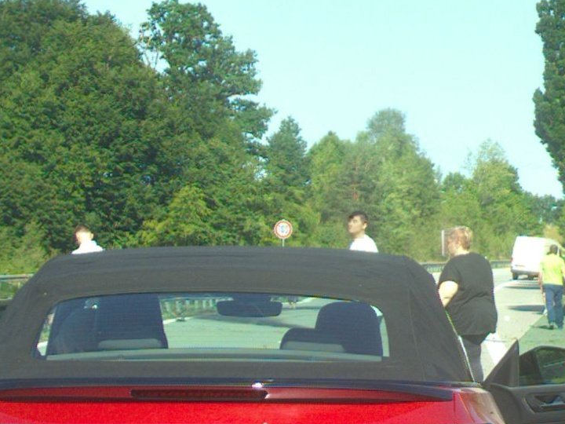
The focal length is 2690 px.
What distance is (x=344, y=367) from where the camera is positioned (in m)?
7.17

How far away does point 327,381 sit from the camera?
697 cm

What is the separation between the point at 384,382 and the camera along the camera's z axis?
697cm

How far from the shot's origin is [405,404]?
6883mm

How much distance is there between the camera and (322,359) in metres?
7.40

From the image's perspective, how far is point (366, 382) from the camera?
275 inches
